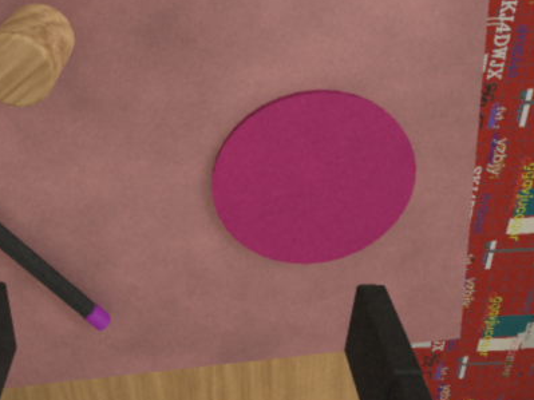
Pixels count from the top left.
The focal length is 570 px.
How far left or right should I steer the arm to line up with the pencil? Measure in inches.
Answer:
left by 3.4
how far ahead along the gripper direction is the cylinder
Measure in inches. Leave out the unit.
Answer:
3.8
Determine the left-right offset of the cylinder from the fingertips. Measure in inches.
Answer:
left by 2.3
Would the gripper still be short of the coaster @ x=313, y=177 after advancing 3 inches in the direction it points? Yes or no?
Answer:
Yes.
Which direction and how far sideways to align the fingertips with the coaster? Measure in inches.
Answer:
right by 2.5
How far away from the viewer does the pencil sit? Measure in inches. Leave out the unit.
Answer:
11.5
